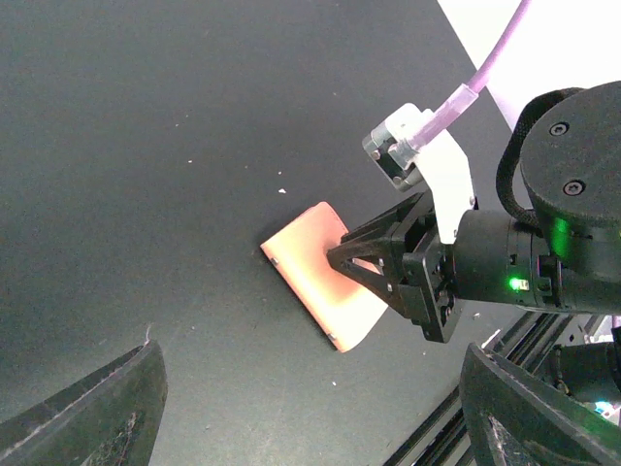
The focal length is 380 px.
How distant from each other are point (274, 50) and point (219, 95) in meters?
0.10

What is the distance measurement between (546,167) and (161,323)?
22.1 centimetres

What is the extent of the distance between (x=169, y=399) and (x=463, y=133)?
0.50 m

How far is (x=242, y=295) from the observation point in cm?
27.4

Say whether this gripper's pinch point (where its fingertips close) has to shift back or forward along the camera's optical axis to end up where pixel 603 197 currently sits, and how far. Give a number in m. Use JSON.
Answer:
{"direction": "forward", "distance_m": 0.027}

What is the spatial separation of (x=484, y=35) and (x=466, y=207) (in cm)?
62.1

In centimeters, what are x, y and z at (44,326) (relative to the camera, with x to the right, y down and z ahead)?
(-14.6, 4.9, 20.5)

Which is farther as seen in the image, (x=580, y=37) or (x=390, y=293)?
(x=580, y=37)

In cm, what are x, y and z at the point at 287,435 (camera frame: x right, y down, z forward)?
(-1.6, 13.5, 25.6)

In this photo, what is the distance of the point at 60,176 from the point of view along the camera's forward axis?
0.24 m

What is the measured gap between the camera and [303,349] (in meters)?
0.28

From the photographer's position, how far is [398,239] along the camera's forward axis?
227 millimetres

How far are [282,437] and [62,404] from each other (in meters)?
0.22

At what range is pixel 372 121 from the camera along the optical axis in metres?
0.43

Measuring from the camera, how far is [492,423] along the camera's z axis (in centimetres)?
8.0

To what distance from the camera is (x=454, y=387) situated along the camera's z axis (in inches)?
14.05

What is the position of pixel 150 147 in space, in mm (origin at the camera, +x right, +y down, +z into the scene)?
(-117, -65, 276)

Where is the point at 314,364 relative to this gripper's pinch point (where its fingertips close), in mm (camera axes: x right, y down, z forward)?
(2, 64, 191)

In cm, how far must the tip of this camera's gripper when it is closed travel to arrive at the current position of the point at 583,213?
10.2

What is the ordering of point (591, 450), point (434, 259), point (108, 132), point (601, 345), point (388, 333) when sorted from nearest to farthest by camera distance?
point (591, 450) → point (434, 259) → point (108, 132) → point (388, 333) → point (601, 345)

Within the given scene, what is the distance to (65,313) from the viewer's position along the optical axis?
21.3 centimetres

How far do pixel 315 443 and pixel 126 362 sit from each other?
222mm

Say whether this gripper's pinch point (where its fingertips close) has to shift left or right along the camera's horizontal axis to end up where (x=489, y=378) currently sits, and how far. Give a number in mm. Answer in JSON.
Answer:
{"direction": "right", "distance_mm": 36}

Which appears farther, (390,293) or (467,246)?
(390,293)

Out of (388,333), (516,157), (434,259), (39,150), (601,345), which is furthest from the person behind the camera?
(601,345)

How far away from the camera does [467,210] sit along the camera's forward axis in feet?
0.77

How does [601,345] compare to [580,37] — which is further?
[580,37]
